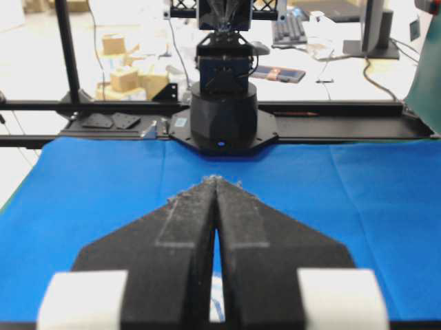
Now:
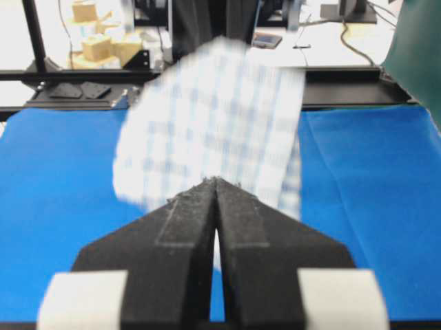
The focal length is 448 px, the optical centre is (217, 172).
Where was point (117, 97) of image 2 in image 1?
[146, 127]
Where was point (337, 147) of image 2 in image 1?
[359, 180]
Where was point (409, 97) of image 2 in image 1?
[432, 132]
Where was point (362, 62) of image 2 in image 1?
[385, 97]
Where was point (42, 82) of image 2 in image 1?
[75, 113]
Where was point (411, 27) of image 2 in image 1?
[433, 64]
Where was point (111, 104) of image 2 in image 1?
[141, 134]
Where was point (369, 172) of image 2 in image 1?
[392, 205]
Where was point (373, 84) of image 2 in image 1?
[396, 119]
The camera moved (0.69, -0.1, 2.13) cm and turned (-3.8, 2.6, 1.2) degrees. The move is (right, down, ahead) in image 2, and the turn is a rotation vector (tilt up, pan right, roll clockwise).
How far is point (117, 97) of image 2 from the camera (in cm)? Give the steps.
Same point in image 1: (146, 127)
Lens distortion: small
Corrected for the turn = (146, 127) rotated by (3.8, -2.6, -1.2) degrees = (123, 98)
Disparity in x = 123 − 117 = 6 px, too small to triangulate
Depth by eye ≈ 86.5 cm
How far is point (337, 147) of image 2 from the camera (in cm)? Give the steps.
Same point in image 1: (359, 180)
Lens distortion: small
Corrected for the turn = (359, 180) rotated by (3.8, -2.6, -1.2) degrees = (337, 148)
Disparity in y = 148 − 147 = 1 px, too small to triangulate
Depth by eye ≈ 72.6 cm
